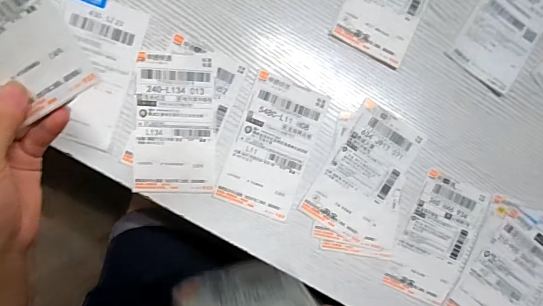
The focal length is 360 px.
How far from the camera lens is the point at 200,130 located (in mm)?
341

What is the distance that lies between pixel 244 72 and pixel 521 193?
31.7 cm

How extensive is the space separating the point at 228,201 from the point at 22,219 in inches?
6.49

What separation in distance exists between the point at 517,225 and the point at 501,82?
15.2 centimetres

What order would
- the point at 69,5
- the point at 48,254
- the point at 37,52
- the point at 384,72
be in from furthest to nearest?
1. the point at 48,254
2. the point at 384,72
3. the point at 69,5
4. the point at 37,52

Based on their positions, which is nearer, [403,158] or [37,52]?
[37,52]

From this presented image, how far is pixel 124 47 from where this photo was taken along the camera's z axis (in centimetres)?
33.3

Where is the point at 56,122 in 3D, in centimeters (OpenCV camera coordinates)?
(-14.0, -1.9, 23.2)

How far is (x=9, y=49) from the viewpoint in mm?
211

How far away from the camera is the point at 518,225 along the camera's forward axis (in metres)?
0.388

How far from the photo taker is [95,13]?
1.083ft

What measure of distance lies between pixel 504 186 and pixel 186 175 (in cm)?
33.1

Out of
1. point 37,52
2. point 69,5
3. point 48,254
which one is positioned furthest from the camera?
point 48,254

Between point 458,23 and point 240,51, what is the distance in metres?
0.221

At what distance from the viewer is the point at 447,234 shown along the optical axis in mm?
376

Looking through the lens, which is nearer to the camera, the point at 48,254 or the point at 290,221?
the point at 290,221

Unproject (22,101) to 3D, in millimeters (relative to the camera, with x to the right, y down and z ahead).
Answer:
(-155, -31, 223)

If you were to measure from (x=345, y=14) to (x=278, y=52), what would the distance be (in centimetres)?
7.5

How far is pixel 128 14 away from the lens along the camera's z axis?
0.335 metres

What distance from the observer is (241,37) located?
0.349 metres

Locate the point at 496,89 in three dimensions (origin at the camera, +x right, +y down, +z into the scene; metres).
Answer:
(0.231, -0.064, 0.385)

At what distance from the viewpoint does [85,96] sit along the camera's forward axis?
1.060 feet

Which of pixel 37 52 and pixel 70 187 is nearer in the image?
pixel 37 52
